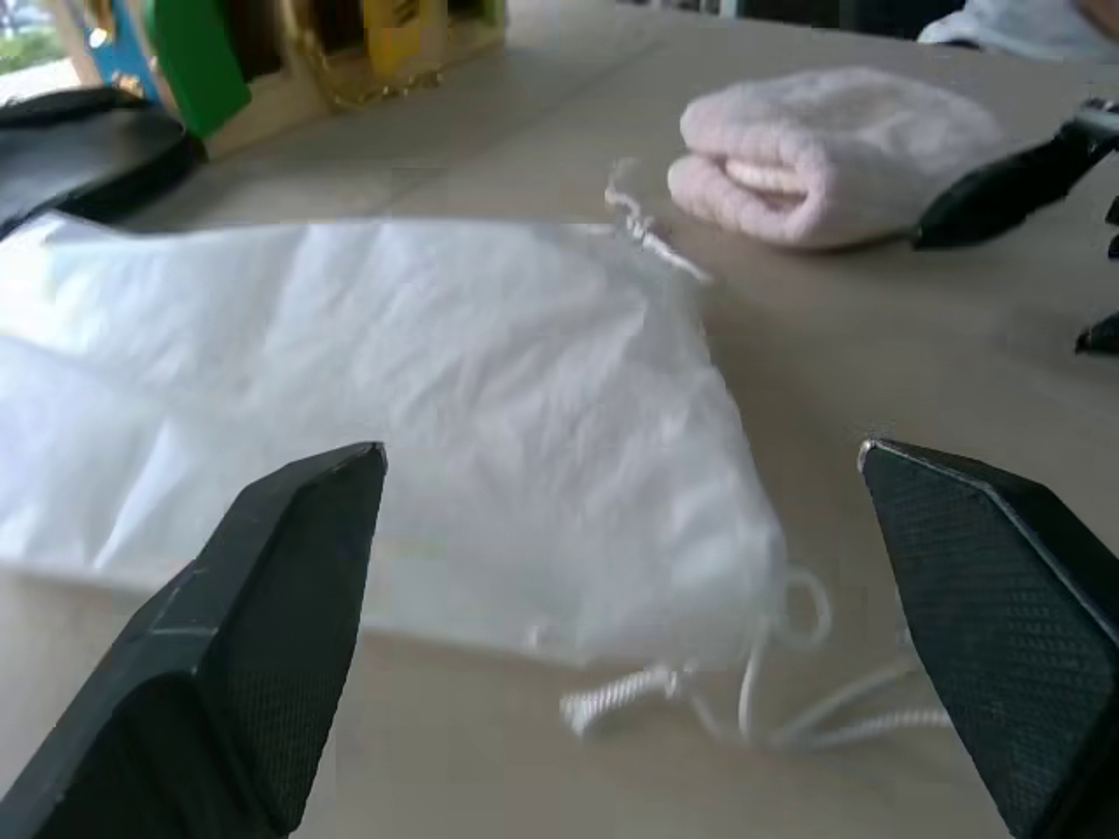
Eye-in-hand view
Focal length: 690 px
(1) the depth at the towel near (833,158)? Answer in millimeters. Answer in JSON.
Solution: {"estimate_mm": 291}
